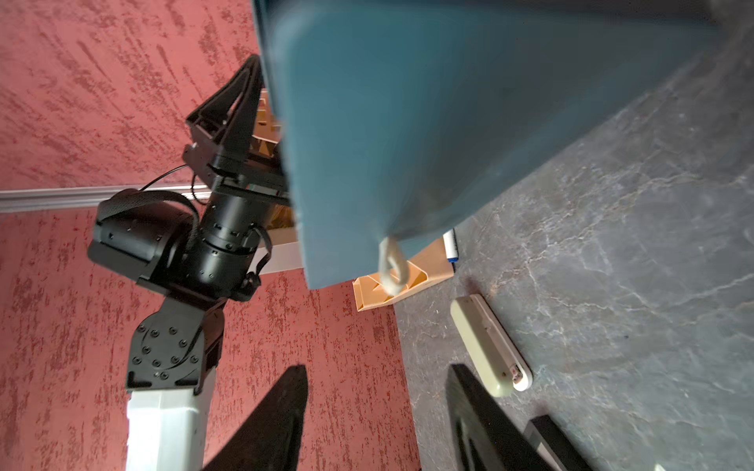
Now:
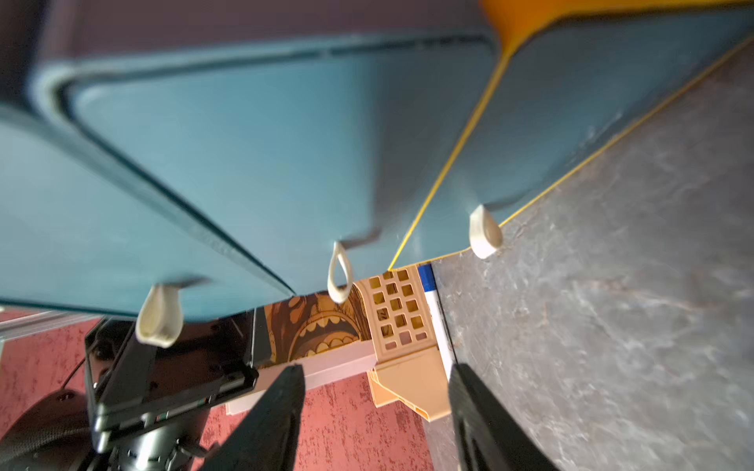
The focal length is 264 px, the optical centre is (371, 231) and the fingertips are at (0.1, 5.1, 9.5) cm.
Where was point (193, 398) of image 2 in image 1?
[269, 185]
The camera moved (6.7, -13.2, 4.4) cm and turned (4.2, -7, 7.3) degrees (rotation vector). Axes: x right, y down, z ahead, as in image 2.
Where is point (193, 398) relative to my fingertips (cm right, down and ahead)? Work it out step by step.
In image 1: (269, 185)
Lens distortion: small
Corrected for the turn = (269, 185) rotated by (-4.2, 7, -7.3) degrees = (302, 217)
Shift in y = 217 - 398 = -181 px
Pixels from centre = 217 - 231 = -14 px
Depth = (focal length * move down - pixels from centre * move ahead) / shift = (264 * (-13.2) - (-14) * 4.4) / (-181) = (-3484.8 - (-61.6)) / (-181) = -3423.2 / (-181) = 18.9 cm
Right of the camera ~ -12.8 cm
Down from the camera ~ 11.2 cm
Offset = (right, down, depth) - fingertips = (-12.8, 11.2, 18.9) - (0.1, 5.1, 9.5) = (-12.9, 6.1, 9.4) cm
Would closing now pinch that exact spot? no
